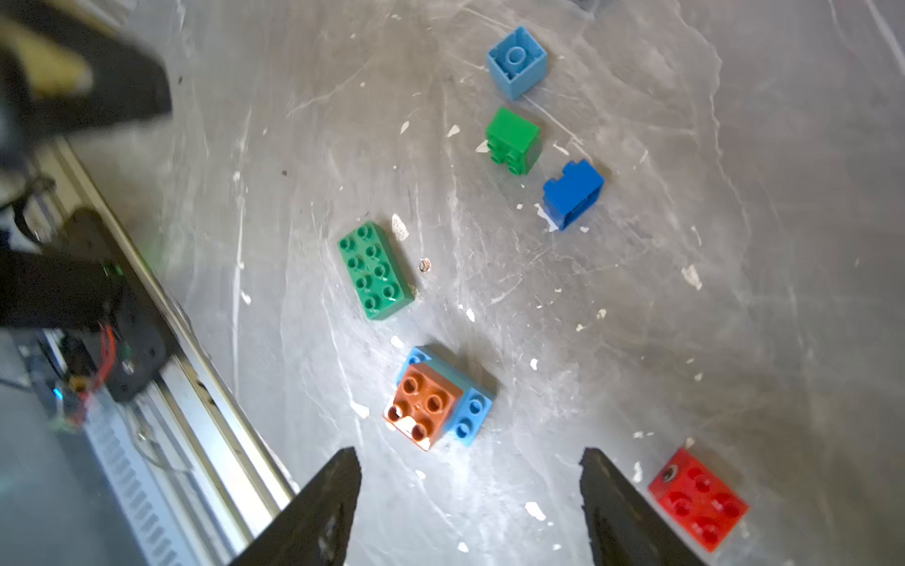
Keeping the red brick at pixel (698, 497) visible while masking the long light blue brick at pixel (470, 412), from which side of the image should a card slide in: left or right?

Left.

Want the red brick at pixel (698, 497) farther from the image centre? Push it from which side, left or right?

Left.

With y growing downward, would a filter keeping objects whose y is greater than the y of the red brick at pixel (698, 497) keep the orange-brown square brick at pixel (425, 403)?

No.

